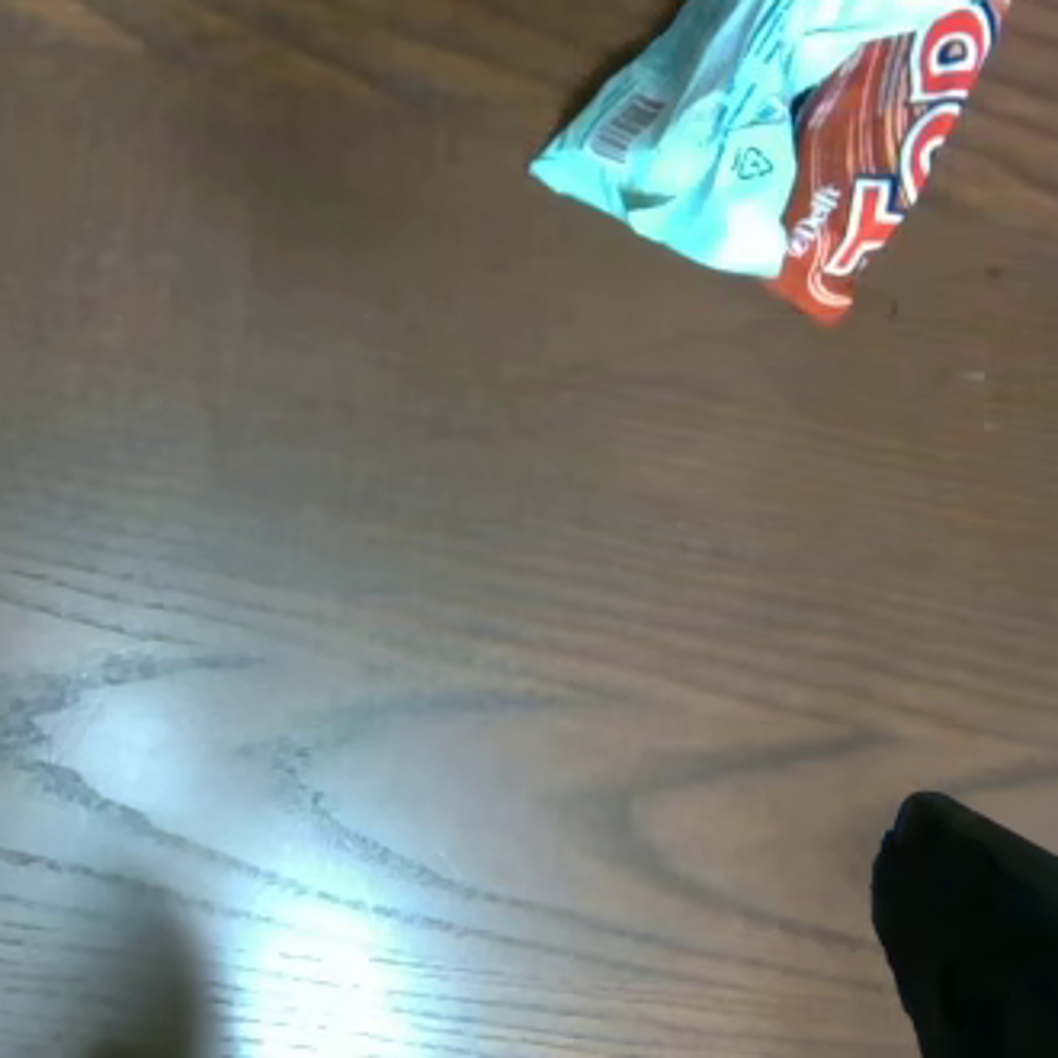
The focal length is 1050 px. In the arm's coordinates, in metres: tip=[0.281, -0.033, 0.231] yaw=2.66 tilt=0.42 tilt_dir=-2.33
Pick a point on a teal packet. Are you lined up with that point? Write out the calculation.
Teal packet: at (671, 155)
Spot straight below the gripper: (284, 548)
Offset right in the picture ≈ 0.107 m
Offset up in the picture ≈ 0.117 m
Picture right, in the arm's axes = (cos(yaw), sin(yaw)) = (cos(2.66), sin(2.66)) = (-0.886, 0.463)
Picture up, in the arm's axes = (-sin(yaw), cos(yaw)) = (-0.463, -0.886)
Move = offset right × picture right + offset up × picture up = 0.107 × (-0.886, 0.463) + 0.117 × (-0.463, -0.886) = (-0.149, -0.054) m
Goal = tip + move = (0.281, -0.033) + (-0.149, -0.054) = (0.132, -0.087) m
Length of the move = √((-0.149)² + (-0.054)²) = 0.158 m
Lined up (within 0.02 m)? 0.158 ≥ 0.02, so no
